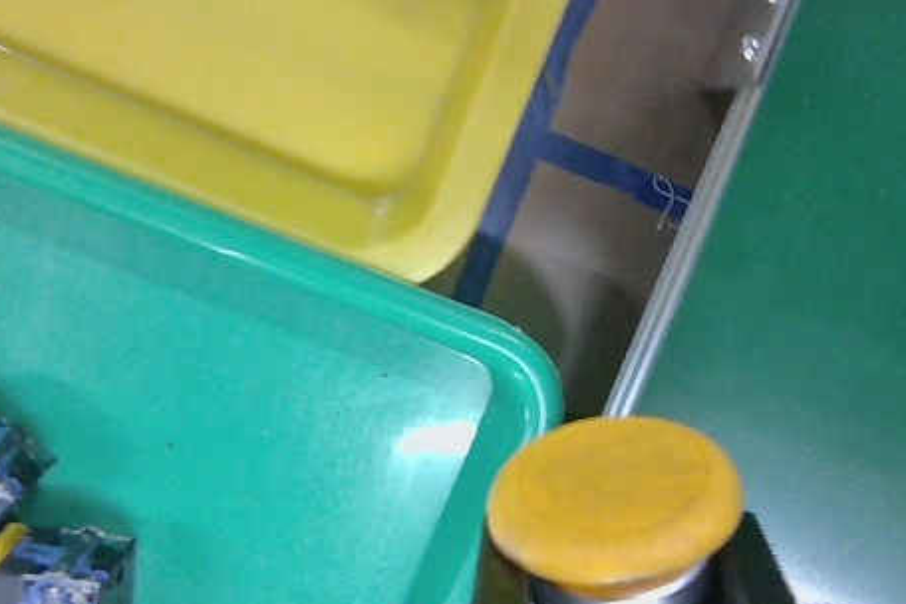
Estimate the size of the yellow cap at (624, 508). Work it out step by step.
Physical size ≈ 3.8 cm
Endpoints: (489, 508), (742, 508)
Size in pixels = 742 - 489 = 253 px
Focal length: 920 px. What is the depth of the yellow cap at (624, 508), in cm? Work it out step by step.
Distance from the camera = focal length × physical size / size in pixels = 920 × 3.8 / 253 = 13.8 cm
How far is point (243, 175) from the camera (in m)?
0.280
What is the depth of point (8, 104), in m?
0.265
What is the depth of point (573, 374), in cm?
30.6
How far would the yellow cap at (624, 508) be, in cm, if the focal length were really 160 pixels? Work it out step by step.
Distance from the camera = focal length × physical size / size in pixels = 160 × 3.8 / 253 = 2.4 cm
